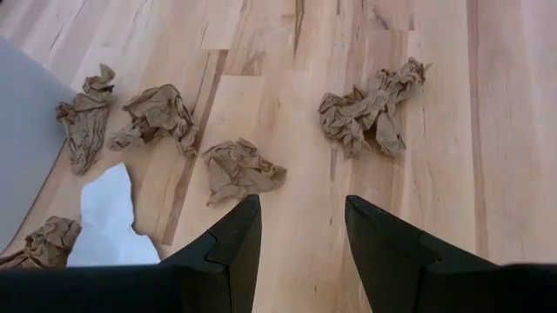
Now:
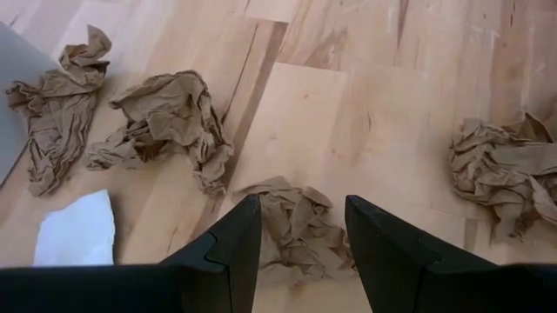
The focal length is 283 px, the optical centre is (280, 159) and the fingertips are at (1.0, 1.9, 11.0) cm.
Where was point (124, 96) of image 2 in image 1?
[131, 102]
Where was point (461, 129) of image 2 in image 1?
[322, 99]
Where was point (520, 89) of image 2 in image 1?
[361, 75]
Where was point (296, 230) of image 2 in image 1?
[238, 165]
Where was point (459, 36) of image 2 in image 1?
[328, 49]
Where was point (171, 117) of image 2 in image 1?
[159, 113]
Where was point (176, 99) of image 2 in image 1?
[161, 102]
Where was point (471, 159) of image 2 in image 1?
[328, 115]
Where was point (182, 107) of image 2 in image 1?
[165, 106]
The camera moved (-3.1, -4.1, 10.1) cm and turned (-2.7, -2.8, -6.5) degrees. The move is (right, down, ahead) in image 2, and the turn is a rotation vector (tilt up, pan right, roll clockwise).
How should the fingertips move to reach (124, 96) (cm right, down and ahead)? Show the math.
Match in image 1: (131, 102)
Lens distortion: small, but the shift is too small to rely on once the turn is undone
Depth by eye ≈ 13.8 cm
Right of the camera = (x - centre x) * depth / focal length = (124 - 280) * 13.8 / 283 = -7.6 cm
Down from the camera = (y - centre y) * depth / focal length = (96 - 159) * 13.8 / 283 = -3.1 cm
From the fingertips = (right, down, depth) - fingertips = (-7.6, -3.1, 13.8) - (1.0, 1.9, 11.0) = (-8.6, -5.0, 2.8) cm
Between the fingers? no
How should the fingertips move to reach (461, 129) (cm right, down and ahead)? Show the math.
Match in image 1: (322, 99)
Lens distortion: small
Without the rotation = (322, 99) rotated by (2.7, 2.8, 6.5) degrees = (344, 90)
Disparity in x = 344 - 461 = -117 px
Pixels from centre = 344 - 280 = 64 px
Depth = (focal length * move right - pixels from centre * move ahead) / disparity = (283 * (-3.1) - 64 * 10.1) / (-117) = (-877.3 - 646.4) / (-117) = -1523.7 / (-117) = 13.0 cm
Right of the camera = (x - centre x) * depth / focal length = (461 - 280) * 13.0 / 283 = 8.3 cm
Down from the camera = (y - centre y) * depth / focal length = (129 - 159) * 13.0 / 283 = -1.4 cm
From the fingertips = (right, down, depth) - fingertips = (8.3, -1.4, 13.0) - (1.0, 1.9, 11.0) = (7.3, -3.3, 2.0) cm
Between the fingers? no
